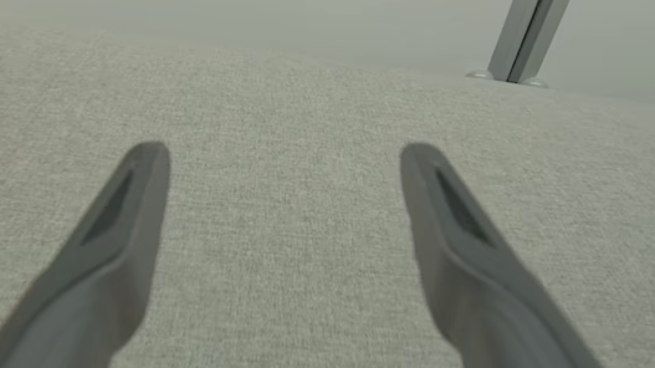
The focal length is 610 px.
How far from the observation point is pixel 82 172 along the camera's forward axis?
0.881 ft

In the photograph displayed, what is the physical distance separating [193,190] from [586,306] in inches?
6.71

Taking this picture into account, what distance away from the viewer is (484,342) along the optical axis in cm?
7.5

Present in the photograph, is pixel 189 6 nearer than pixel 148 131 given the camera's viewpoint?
No

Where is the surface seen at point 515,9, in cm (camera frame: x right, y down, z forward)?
(21.6, -20.1, 70.1)

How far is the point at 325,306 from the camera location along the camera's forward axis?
234 millimetres

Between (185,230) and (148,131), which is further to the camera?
(148,131)

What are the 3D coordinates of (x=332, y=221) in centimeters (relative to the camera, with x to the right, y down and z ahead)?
(0.2, 1.6, 27.1)

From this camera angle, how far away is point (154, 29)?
27.81 inches

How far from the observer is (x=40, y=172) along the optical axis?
26.4 cm

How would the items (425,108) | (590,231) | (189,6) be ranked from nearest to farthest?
1. (590,231)
2. (425,108)
3. (189,6)

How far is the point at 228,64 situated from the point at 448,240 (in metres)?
0.323

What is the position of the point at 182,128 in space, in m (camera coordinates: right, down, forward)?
(-0.075, -0.028, 0.310)

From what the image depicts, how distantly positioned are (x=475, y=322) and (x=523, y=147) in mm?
293

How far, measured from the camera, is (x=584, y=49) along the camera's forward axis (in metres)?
0.733

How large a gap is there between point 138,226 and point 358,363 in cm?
14.8

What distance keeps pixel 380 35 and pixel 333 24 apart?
0.058 m

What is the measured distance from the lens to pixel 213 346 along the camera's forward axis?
21.4cm

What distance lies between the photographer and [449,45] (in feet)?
2.382

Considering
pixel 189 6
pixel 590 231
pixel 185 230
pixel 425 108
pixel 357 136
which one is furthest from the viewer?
pixel 189 6

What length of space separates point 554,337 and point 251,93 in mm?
299

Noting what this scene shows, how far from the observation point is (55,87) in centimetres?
32.8

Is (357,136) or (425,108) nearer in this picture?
(357,136)
